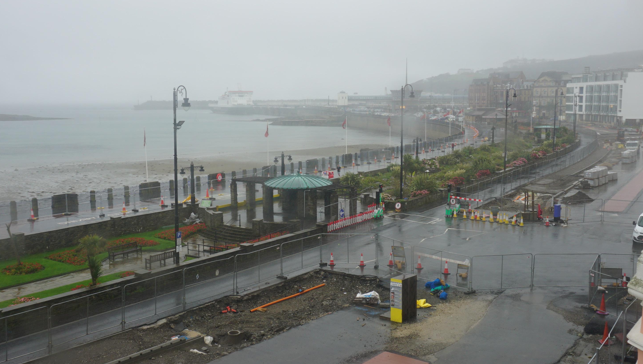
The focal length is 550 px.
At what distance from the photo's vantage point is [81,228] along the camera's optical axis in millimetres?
22939

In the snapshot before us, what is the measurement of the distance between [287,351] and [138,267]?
9269 millimetres

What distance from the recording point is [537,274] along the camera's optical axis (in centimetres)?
1774

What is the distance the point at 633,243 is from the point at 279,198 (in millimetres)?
18959

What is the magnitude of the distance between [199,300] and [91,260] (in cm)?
347

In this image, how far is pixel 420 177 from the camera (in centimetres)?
3327

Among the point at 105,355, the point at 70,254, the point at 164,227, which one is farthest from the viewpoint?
the point at 164,227

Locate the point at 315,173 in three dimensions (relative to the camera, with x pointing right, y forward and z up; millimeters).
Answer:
(-474, 46715, 725)

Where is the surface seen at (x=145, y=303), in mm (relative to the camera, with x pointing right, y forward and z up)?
(-5036, 15732, -3483)

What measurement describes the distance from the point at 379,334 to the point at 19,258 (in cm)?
1476

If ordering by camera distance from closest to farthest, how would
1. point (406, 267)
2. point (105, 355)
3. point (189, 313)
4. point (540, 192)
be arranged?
point (105, 355), point (189, 313), point (406, 267), point (540, 192)

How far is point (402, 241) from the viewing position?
18.3 metres

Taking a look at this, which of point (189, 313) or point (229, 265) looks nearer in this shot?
point (189, 313)

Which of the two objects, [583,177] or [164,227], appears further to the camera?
[583,177]

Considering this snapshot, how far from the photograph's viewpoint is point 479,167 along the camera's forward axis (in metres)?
42.0

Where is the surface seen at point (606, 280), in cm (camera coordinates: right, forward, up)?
(835, 1625, -288)

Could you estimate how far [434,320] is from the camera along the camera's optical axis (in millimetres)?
14153

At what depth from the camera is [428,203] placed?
101ft

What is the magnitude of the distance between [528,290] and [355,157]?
43.2m

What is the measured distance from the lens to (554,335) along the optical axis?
42.7 feet

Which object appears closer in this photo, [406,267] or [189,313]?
[189,313]

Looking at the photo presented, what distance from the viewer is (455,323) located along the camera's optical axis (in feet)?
45.7

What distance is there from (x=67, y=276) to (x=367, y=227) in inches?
499
